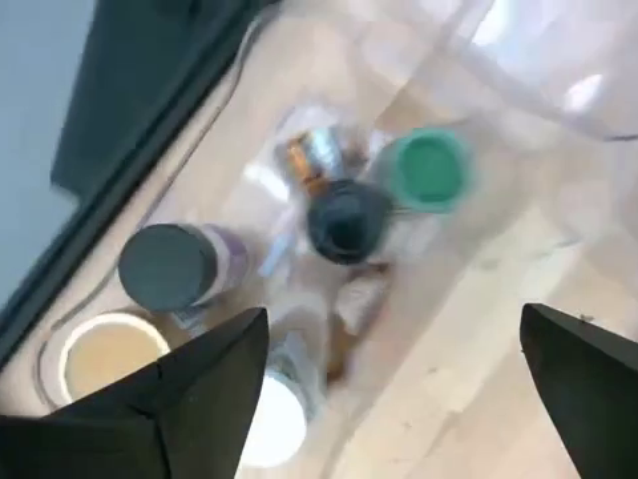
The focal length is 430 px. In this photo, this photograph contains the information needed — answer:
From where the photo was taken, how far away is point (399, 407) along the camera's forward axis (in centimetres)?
31.5

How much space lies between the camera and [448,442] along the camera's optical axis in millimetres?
315

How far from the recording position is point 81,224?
30.9 centimetres

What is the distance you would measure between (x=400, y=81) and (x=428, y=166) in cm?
9.2

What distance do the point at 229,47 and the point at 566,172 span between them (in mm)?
255

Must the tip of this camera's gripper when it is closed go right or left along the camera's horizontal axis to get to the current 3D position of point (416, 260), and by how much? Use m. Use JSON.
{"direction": "right", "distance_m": 0.053}

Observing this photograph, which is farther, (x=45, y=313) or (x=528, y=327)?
(x=45, y=313)

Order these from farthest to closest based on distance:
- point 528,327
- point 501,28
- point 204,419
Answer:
point 501,28
point 528,327
point 204,419

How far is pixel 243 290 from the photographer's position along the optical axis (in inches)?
12.34

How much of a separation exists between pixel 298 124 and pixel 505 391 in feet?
0.815

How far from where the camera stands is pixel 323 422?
0.319 m

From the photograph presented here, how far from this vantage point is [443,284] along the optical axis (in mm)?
308

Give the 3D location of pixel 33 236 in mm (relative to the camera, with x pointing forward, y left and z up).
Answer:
(314, 198, 2)

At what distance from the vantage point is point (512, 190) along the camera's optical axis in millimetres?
301

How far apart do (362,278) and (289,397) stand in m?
0.130

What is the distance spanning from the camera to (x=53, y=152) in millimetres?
308

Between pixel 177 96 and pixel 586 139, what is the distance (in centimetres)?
28.9

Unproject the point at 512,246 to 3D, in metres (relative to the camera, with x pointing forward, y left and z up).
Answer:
(0.304, -0.141, -0.005)

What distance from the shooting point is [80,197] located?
305 mm

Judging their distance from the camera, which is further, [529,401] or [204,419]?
[529,401]

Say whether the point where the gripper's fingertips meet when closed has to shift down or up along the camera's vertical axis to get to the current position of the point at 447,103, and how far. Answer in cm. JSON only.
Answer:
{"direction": "up", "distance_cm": 11.7}

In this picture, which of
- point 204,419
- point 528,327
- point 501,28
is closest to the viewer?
point 204,419

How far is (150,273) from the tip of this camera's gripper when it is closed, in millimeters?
138

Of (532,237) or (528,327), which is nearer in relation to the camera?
(528,327)

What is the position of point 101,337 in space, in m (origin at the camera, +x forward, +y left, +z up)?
(0.201, 0.098, -0.044)

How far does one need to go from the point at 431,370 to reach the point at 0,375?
31.3cm

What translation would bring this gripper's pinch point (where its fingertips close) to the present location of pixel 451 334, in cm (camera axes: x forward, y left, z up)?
(20.2, -7.9, -5.0)
